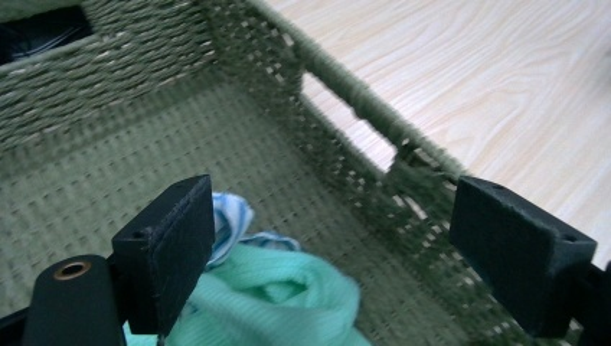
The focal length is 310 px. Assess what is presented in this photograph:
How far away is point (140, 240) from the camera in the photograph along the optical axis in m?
0.062

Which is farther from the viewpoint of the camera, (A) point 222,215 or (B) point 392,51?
(B) point 392,51

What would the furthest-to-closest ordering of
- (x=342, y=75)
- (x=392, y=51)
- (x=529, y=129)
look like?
1. (x=392, y=51)
2. (x=529, y=129)
3. (x=342, y=75)

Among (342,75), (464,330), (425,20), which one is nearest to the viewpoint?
(342,75)

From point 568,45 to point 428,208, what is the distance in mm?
368

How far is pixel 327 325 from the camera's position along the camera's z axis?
0.499 ft

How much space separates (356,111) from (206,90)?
20.1 cm

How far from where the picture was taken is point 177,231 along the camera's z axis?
0.075 m

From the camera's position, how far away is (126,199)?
0.806 ft

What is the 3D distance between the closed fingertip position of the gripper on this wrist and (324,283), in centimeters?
9.4

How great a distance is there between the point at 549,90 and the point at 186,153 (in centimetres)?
37.3

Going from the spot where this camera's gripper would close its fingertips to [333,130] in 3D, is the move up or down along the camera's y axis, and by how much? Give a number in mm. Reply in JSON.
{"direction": "up", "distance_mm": 35}

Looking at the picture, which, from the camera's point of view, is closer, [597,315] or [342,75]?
[597,315]

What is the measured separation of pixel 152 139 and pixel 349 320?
0.734 ft

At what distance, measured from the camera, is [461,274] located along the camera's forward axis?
0.172 meters

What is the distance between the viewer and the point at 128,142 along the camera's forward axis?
275 millimetres

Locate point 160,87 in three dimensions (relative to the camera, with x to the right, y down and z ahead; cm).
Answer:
(-14.4, -8.5, 30.8)

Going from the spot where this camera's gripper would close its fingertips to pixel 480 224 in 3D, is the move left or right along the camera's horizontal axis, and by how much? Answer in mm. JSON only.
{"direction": "right", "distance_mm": 38}

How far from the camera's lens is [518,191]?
263mm

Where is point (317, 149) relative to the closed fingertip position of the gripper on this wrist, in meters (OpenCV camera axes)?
(0.000, -0.026, 0.123)

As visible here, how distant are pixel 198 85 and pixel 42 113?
131 mm

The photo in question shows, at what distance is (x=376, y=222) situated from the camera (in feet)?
0.731

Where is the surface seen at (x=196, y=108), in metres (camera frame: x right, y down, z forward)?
(-0.103, -0.061, 0.296)

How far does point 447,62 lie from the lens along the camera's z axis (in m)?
0.347

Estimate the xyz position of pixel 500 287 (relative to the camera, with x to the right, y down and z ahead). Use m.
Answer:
(0.049, 0.029, 0.078)

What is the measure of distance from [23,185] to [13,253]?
2.28 inches
